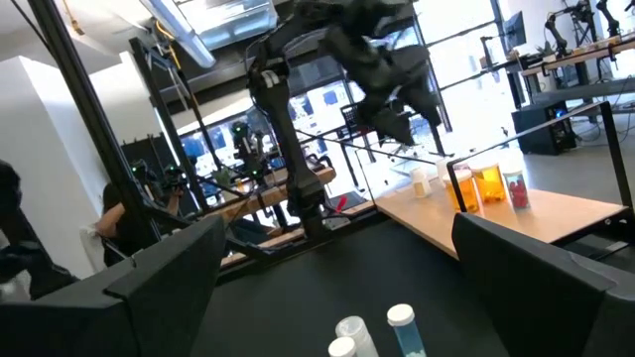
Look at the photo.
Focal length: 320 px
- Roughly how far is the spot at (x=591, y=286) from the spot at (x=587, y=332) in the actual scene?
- About 0.9 cm.
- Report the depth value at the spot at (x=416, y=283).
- About 49.0 cm.
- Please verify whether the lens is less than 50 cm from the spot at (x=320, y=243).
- No.
